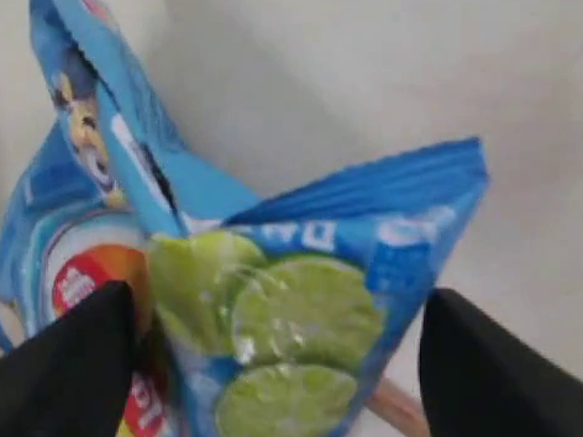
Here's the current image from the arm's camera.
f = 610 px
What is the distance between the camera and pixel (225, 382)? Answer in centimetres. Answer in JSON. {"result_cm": 10.4}
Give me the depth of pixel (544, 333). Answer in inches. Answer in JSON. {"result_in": 5.8}
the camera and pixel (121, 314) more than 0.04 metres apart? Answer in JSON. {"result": true}
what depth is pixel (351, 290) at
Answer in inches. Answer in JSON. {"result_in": 3.8}
